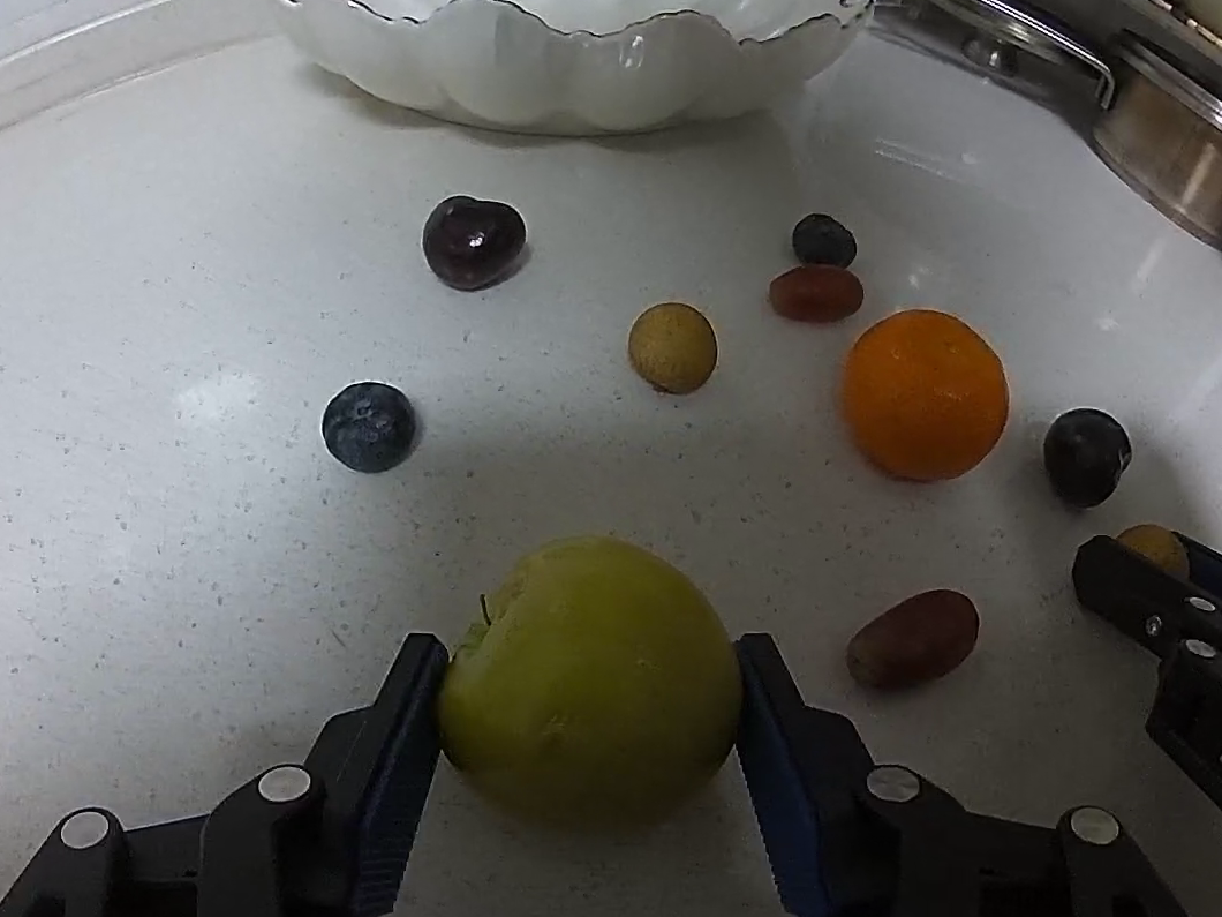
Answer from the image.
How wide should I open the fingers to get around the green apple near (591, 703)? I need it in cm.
4.1 cm
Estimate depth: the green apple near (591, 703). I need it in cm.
8.8 cm
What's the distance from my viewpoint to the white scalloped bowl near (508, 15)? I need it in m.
0.183 m
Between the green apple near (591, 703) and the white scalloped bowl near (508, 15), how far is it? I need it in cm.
19.4 cm
